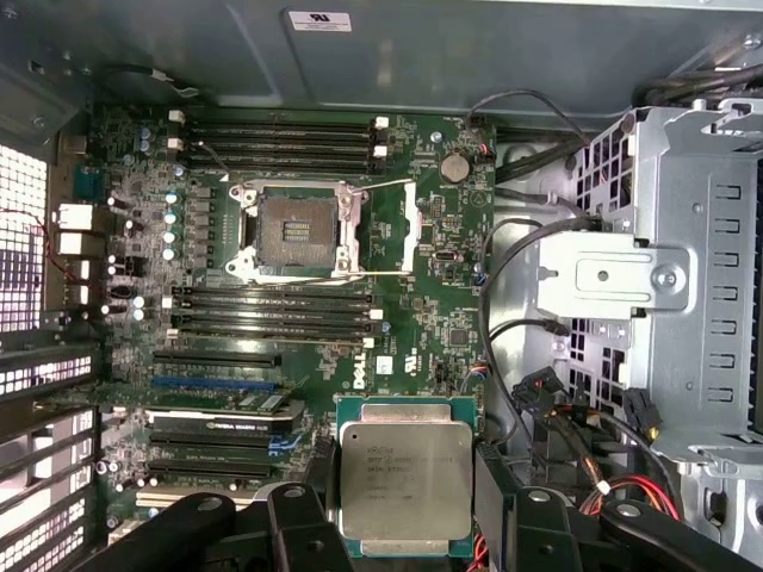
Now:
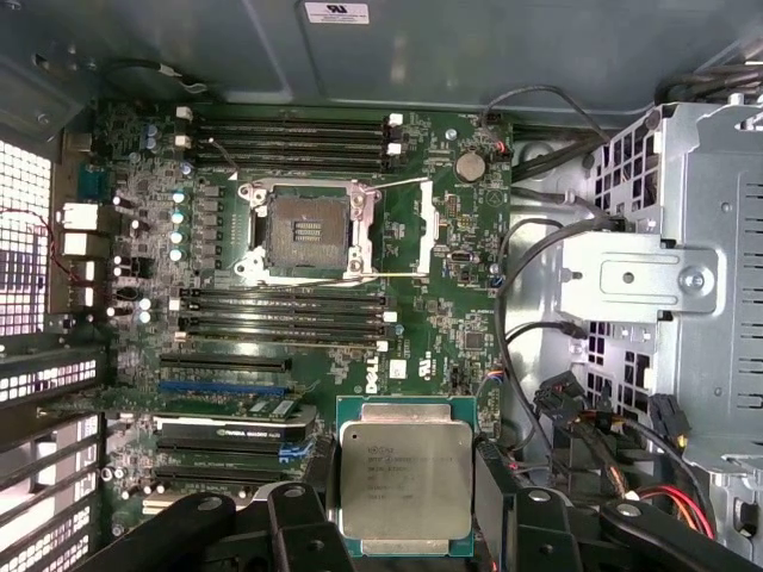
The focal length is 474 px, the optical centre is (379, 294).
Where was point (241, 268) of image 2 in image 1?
[232, 267]
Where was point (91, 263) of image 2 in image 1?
[86, 263]
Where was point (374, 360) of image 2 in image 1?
[362, 356]
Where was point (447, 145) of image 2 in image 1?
[432, 148]
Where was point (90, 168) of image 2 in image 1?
[85, 170]
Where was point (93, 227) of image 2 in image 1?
[88, 227]
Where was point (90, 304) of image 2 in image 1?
[85, 302]
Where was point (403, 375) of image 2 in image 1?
[390, 371]
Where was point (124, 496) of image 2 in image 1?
[118, 488]
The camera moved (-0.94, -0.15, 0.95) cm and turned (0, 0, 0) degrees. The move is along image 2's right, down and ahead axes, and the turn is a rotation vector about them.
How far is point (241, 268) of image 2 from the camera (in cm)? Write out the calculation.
Match in image 1: (232, 267)
Lens distortion: small
Without the rotation = (232, 267) rotated by (0, 0, 0) degrees = (232, 267)
Parallax in x = 232 - 241 = -9 px, too small to triangulate
Estimated depth ≈ 33.9 cm
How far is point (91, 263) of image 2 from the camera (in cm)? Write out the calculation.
Match in image 1: (86, 263)
Lens distortion: small
Without the rotation = (86, 263) rotated by (0, 0, 0) degrees = (86, 263)
Parallax in x = 86 - 91 = -5 px, too small to triangulate
Estimated depth ≈ 32.6 cm
